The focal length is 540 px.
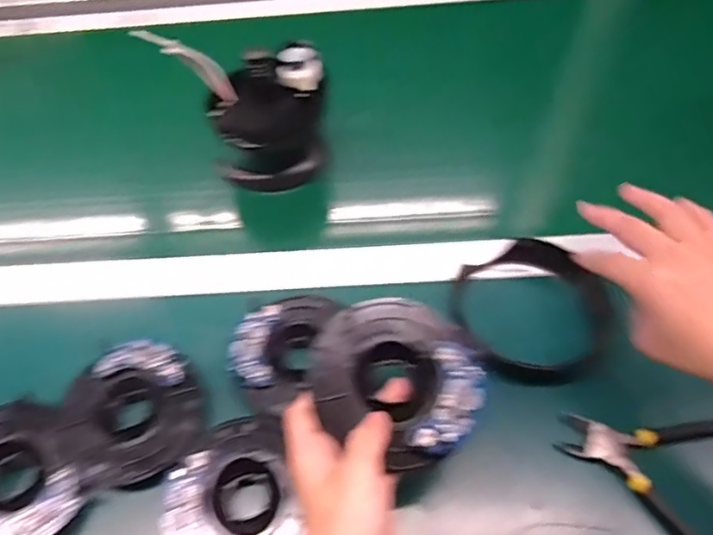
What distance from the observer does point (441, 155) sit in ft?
3.446

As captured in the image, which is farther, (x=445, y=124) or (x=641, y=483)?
(x=445, y=124)

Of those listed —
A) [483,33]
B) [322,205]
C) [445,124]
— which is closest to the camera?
[322,205]

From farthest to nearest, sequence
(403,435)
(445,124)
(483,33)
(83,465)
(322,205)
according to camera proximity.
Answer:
(445,124), (483,33), (322,205), (83,465), (403,435)

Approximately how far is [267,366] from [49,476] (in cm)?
16.3

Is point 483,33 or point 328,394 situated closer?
point 328,394

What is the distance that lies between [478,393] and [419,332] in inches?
1.97

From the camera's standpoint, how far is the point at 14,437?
1.192 feet

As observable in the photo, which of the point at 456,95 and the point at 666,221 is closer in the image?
the point at 666,221

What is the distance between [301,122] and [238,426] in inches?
11.40

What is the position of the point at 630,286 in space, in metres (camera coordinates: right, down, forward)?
(0.167, 0.012, 0.347)

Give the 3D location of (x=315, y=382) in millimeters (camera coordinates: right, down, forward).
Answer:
(-26, 72, 336)

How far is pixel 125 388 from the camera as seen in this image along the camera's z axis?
38.8cm

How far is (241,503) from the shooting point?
373mm

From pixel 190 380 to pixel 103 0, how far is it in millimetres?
731

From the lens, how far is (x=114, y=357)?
392 millimetres

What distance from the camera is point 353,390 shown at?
333 millimetres

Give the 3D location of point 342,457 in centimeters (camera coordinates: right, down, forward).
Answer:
(-0.8, 10.2, 29.1)

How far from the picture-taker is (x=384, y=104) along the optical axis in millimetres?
1077

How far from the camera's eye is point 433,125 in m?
1.034

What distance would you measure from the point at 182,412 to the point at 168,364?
36 millimetres

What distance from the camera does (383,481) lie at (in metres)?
0.284

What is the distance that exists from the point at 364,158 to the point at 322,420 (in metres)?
0.886
